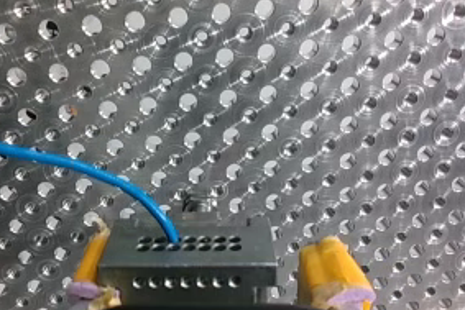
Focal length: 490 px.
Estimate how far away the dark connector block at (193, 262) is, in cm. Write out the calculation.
Actual size ≈ 4.7 cm
Edge pixels: (99, 262), (276, 262)
Apparent size = 276 - 99 = 177 px
Depth = focal length · actual size / apparent size = 490 · 4.7 / 177 = 13.0 cm
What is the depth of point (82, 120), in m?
0.248
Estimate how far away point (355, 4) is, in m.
0.228
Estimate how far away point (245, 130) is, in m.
0.252
